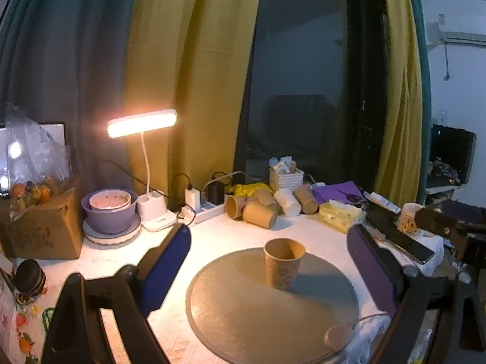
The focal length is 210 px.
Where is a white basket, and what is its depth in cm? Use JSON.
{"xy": [279, 180], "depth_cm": 73.0}
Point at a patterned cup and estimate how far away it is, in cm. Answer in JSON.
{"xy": [283, 252], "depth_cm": 39.9}
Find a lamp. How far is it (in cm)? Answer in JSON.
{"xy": [155, 215], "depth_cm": 54.5}
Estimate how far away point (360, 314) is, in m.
0.293
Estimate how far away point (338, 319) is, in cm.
28.7
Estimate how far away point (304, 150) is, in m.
1.092
